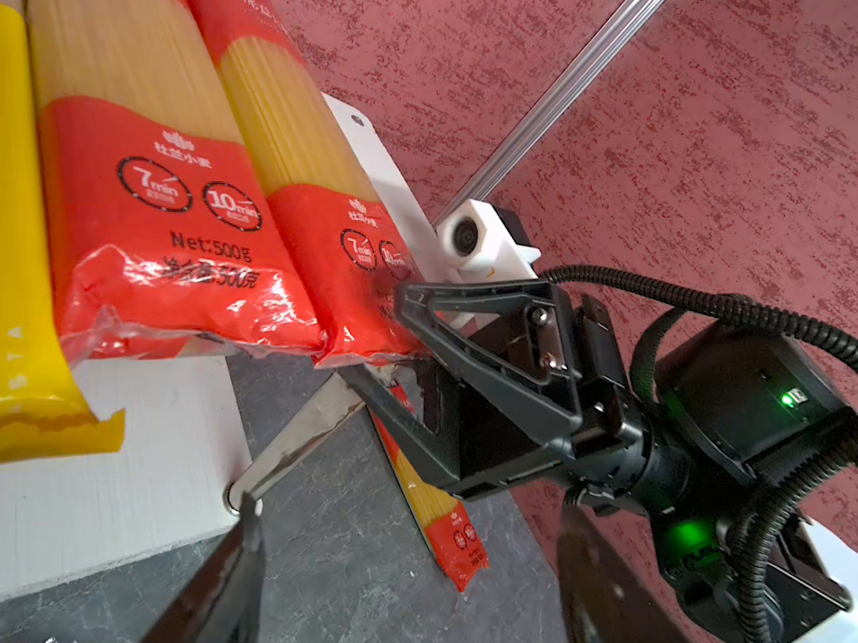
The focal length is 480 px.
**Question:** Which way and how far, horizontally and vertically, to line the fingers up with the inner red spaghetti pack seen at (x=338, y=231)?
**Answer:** 1.1 in to the left, then 0.3 in up

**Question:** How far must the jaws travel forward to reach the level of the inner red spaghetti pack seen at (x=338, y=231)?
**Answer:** approximately 5.0 in

